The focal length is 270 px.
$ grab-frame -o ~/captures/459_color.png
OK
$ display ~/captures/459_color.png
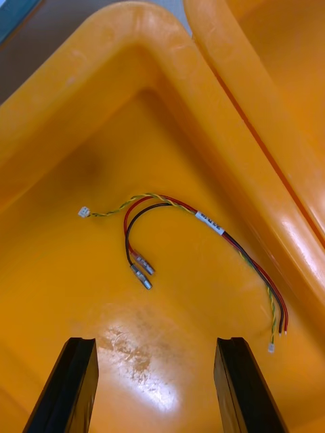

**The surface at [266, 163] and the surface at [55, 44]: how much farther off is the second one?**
The distance from the camera to the surface at [55, 44] exceeds that to the surface at [266, 163] by 2.0 inches.

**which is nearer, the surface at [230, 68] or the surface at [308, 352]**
For the surface at [230, 68] versus the surface at [308, 352], closer to the camera is the surface at [230, 68].

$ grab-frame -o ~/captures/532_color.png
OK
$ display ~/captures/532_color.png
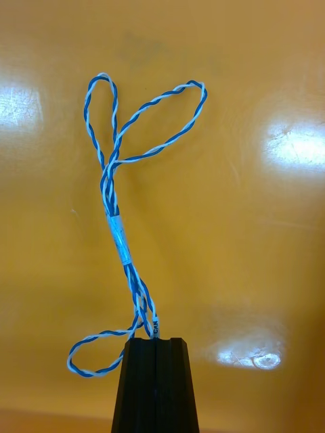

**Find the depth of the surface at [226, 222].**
Measured from the camera, the surface at [226, 222] is 5.5 inches away.

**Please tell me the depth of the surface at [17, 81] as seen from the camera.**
Relative to the camera, the surface at [17, 81] sits at a depth of 4.9 inches.

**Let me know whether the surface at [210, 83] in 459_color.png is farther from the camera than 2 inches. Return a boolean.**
true

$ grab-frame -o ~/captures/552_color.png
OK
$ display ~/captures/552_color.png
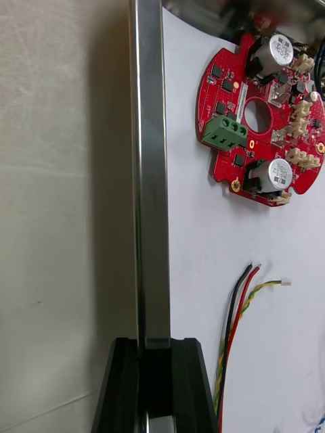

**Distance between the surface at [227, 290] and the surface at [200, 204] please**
The vector from the surface at [227, 290] to the surface at [200, 204] has a length of 2.1 inches.

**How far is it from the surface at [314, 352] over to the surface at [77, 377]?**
The surface at [314, 352] and the surface at [77, 377] are 6.9 inches apart.

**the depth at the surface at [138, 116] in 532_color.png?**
The surface at [138, 116] in 532_color.png is at a depth of 5.0 inches.

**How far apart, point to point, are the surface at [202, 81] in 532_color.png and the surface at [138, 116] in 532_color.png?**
Straight-line distance, the surface at [202, 81] in 532_color.png to the surface at [138, 116] in 532_color.png: 1.4 inches.

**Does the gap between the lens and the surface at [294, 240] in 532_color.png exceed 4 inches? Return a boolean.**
true

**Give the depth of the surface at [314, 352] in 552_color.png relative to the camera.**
The surface at [314, 352] in 552_color.png is at a depth of 7.7 inches.

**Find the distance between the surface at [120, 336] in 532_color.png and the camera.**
The z-distance from the camera to the surface at [120, 336] in 532_color.png is 5.9 inches.

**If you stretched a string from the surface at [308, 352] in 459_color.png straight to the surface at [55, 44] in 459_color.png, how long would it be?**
The surface at [308, 352] in 459_color.png and the surface at [55, 44] in 459_color.png are 11.4 inches apart.

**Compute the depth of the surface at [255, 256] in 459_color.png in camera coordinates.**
Relative to the camera, the surface at [255, 256] in 459_color.png sits at a depth of 7.6 inches.

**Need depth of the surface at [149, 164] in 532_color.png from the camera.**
The camera sees the surface at [149, 164] in 532_color.png at a depth of 5.2 inches.

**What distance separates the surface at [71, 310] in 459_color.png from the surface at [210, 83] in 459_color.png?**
The distance from the surface at [71, 310] in 459_color.png to the surface at [210, 83] in 459_color.png is 7.6 inches.

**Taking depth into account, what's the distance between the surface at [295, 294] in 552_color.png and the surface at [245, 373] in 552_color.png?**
Between the surface at [295, 294] in 552_color.png and the surface at [245, 373] in 552_color.png, the distance is 2.5 inches.

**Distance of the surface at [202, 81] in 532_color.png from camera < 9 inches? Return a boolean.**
true

